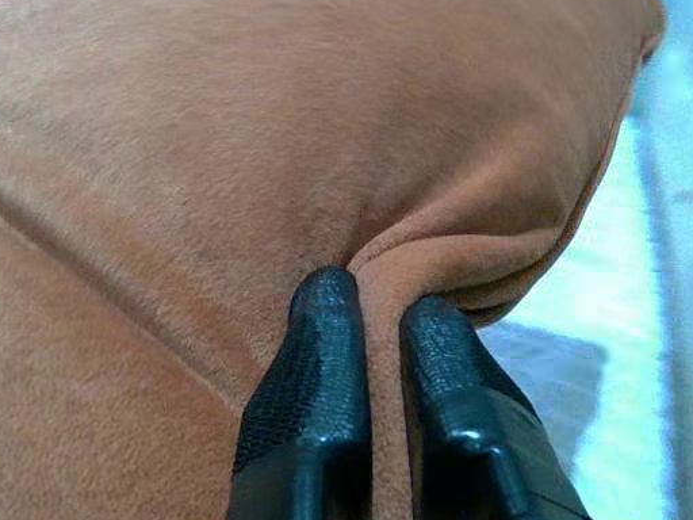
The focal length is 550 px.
pixel <288, 46> distance to camera: 12cm
pixel <35, 442> distance to camera: 8cm
pixel <358, 58> distance to camera: 12cm
pixel <520, 247> distance to camera: 12cm
